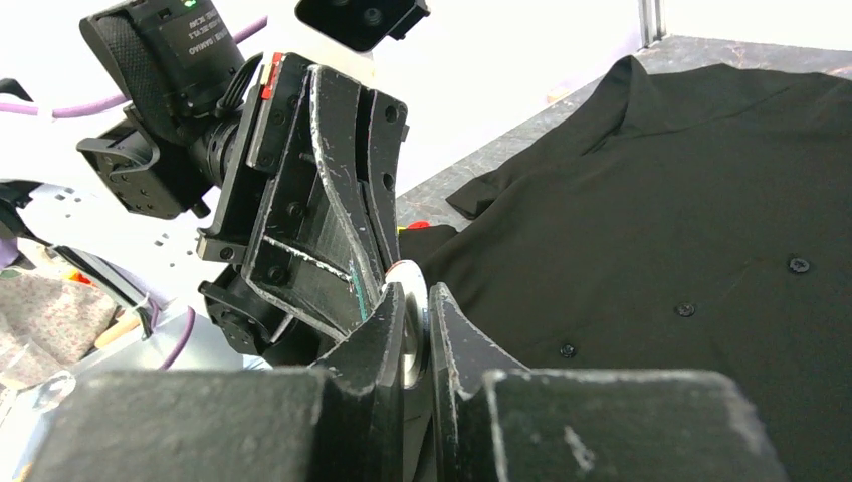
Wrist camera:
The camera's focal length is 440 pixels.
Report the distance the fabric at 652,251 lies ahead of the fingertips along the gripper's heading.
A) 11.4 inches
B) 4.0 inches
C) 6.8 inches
C

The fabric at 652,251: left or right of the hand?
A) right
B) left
A

